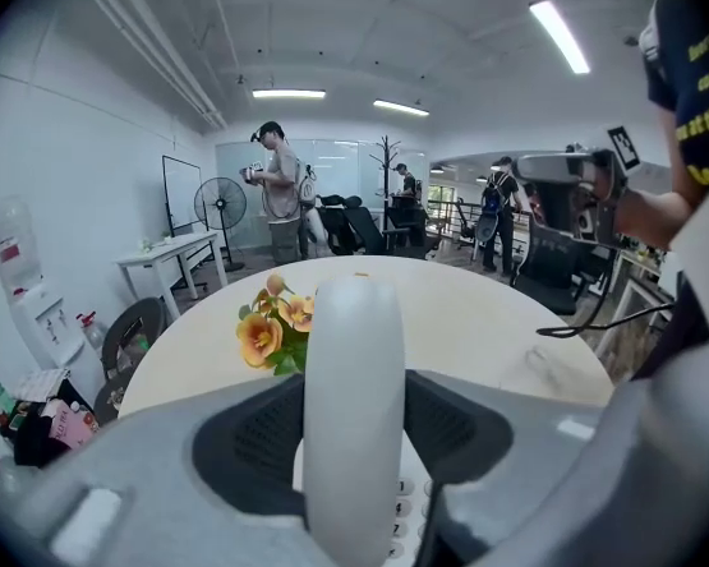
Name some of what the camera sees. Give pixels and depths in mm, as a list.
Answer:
- handset [353,416]: 78 mm

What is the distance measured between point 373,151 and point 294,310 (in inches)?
209.70

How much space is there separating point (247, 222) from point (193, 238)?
9.262ft

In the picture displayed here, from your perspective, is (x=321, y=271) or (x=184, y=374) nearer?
(x=184, y=374)

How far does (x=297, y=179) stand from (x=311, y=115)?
352.7 cm

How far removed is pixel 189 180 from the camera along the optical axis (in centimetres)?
208.9

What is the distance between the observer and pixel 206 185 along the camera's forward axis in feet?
7.394

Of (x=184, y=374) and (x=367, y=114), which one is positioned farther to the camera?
(x=367, y=114)

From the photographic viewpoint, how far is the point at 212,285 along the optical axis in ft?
7.482

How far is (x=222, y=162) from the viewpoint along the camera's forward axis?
3.265 m

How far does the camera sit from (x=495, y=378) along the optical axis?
0.260 m

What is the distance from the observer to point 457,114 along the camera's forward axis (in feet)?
11.676

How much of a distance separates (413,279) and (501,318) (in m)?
0.296

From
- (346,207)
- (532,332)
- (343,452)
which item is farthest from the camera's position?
(346,207)

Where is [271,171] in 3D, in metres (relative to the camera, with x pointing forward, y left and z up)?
(1.433, 0.708, 0.951)

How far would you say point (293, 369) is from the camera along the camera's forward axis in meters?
0.199

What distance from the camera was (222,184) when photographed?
2.339 metres

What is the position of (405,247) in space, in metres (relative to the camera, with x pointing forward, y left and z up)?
(2.090, -0.569, 0.407)
